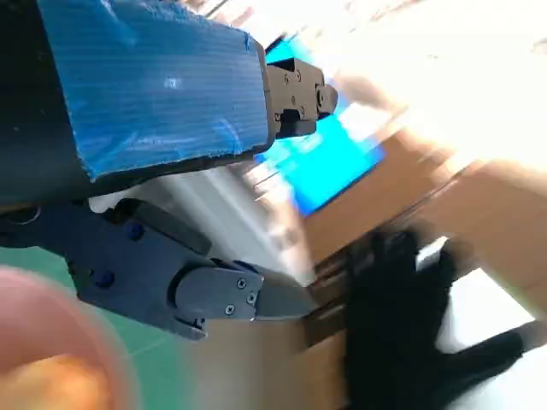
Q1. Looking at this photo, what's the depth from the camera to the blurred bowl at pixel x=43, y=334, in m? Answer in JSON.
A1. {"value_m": 0.273}

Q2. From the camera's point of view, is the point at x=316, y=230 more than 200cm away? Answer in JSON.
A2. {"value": true}

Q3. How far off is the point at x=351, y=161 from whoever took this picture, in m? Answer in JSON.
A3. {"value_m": 1.338}

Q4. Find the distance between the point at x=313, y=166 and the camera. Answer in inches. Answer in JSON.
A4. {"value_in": 52.1}

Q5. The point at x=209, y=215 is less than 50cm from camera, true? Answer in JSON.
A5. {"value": false}

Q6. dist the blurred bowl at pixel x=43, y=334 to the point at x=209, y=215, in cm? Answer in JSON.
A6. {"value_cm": 84.3}

